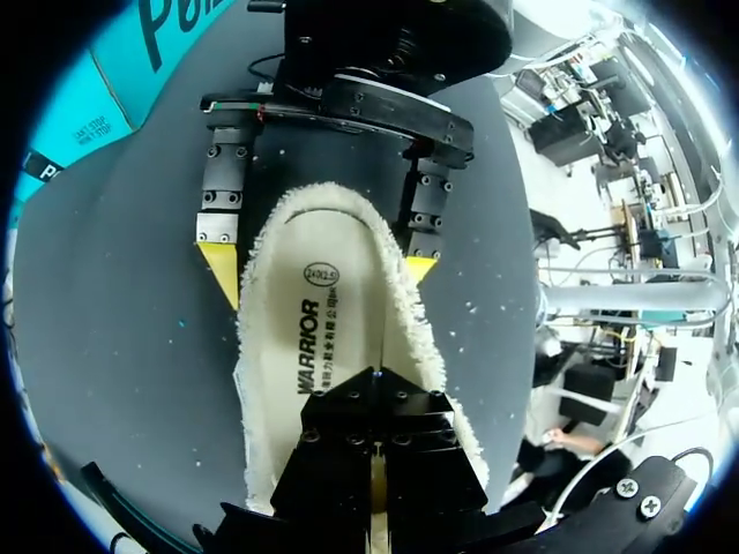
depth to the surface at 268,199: 0.14 m
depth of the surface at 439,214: 0.13 m
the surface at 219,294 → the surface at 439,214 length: 0.13 m
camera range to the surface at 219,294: 0.12 m
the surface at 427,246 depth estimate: 0.13 m
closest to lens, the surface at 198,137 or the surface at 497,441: The surface at 198,137
